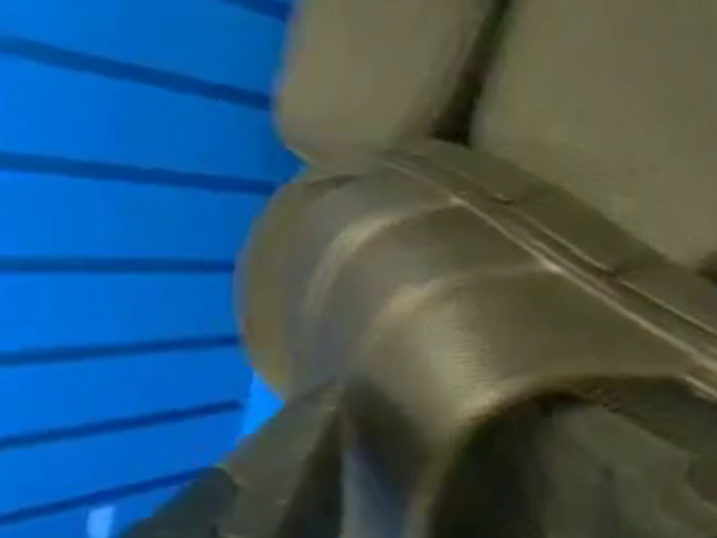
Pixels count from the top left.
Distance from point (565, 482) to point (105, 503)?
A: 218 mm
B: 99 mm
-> A
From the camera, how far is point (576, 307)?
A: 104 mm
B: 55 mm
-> A
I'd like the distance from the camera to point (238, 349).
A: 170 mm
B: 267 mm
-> B
